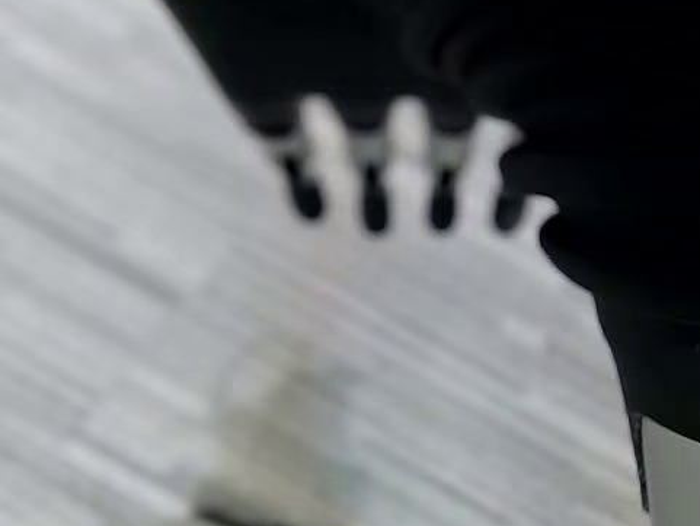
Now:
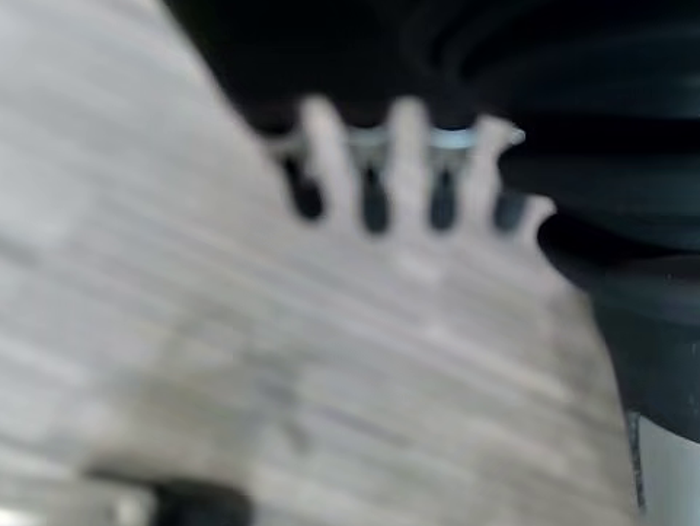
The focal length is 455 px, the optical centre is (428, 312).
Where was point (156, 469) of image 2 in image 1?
[261, 515]
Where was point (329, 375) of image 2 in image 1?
[431, 436]
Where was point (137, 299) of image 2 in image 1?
[261, 343]
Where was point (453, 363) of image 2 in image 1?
[558, 437]
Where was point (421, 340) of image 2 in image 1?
[525, 408]
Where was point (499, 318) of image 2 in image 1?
[610, 393]
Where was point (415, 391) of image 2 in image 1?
[517, 463]
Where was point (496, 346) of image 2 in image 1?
[606, 423]
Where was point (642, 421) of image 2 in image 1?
on the gripper
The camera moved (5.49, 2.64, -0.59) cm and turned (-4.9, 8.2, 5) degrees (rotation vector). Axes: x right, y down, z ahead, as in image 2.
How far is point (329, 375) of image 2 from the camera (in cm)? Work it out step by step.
In image 1: (431, 436)
Lens distortion: small
Without the rotation = (431, 436) rotated by (4.9, -8.2, -5) degrees = (375, 398)
Shift in x = 375 - 329 = 46 px
Pixels from centre = 375 - 428 = -53 px
Depth = (focal length * move right - pixels from centre * move ahead) / shift = (455 * 5.49 - (-53) * (-0.59)) / 46 = (2497.95 - 31.27) / 46 = 2466.68 / 46 = 53.6 cm
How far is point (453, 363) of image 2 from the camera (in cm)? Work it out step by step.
In image 1: (558, 437)
Lens distortion: small
Without the rotation = (558, 437) rotated by (4.9, -8.2, -5) degrees = (496, 384)
Shift in x = 496 - 453 = 43 px
Pixels from centre = 496 - 428 = 68 px
Depth = (focal length * move right - pixels from centre * move ahead) / shift = (455 * 5.49 - 68 * (-0.59)) / 43 = (2497.95 - (-40.12)) / 43 = 2538.07 / 43 = 59.0 cm
